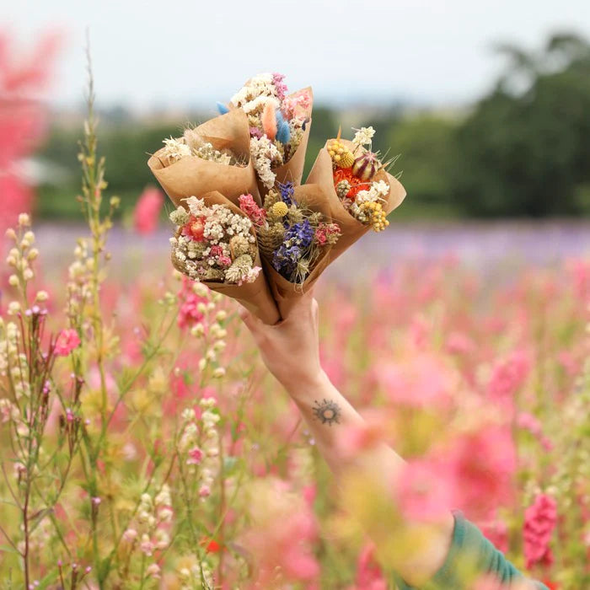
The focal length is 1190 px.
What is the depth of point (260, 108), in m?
1.432
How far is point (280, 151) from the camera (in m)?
1.433
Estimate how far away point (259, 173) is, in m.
1.416
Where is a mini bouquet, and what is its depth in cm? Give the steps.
Location: (292, 239)
Edges: (286, 315), (290, 182)
Size in pixels = √((290 − 286)² + (315 − 182)²) = 133 px
Real size ≈ 15.7 cm
Distance = focal length × real size ÷ size in pixels = 1190 × 15.7 ÷ 133 = 140.5 cm
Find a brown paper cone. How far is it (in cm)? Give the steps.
Location: (276, 279)
Edges: (281, 318), (319, 186)
Size in pixels = √((319 − 281)² + (318 − 186)²) = 137 px
Real size ≈ 16.3 cm
Distance = focal length × real size ÷ size in pixels = 1190 × 16.3 ÷ 137 = 141.6 cm
